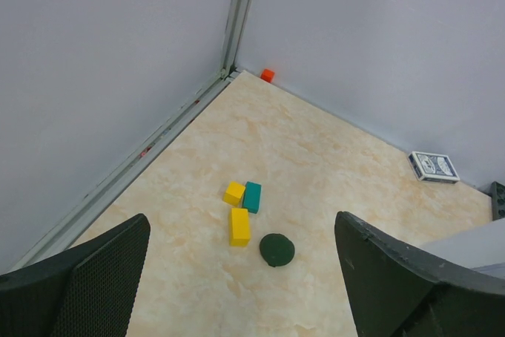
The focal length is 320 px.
1. Toward which side of the photo does the dark green round disc have to be moved to sit in line with the gripper?
A. left
B. right
A
2. In the frame, is the teal block at (x=251, y=204) right or left of the jaws?
A. right
B. left
A
